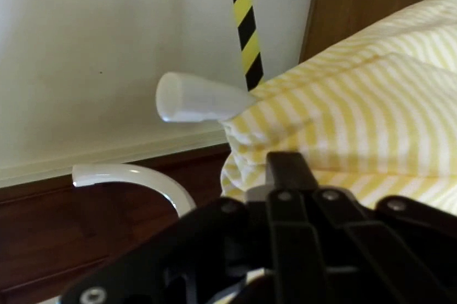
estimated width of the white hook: 0.016 m.
